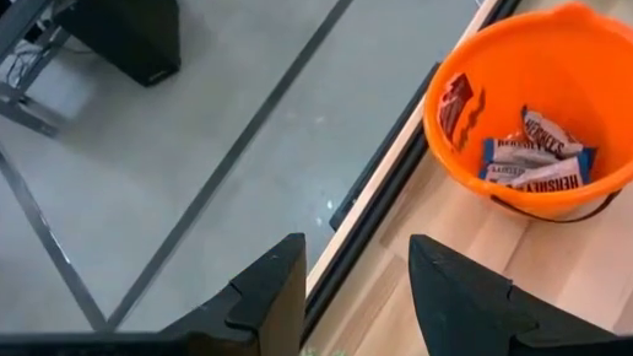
How far do you reckon the spot at pixel (573,68) is from the orange pail at (552,103)? A rough figure will do.
47 millimetres
What distance is the orange pail at (552,103) from the camera at? A rough figure will do.
380 millimetres
depth from camera for the spot at pixel (277,309)
A rough figure will do.
68 millimetres
Looking at this photo, what's the depth of the spot at pixel (585,280)? A rough figure will do.
348 millimetres
At what distance from the camera does the spot at pixel (164,255) appear? A rough figure will do.
1706 millimetres
From where the camera sits, does the spot at pixel (491,355) lie nearer than the spot at pixel (368,147)?
Yes
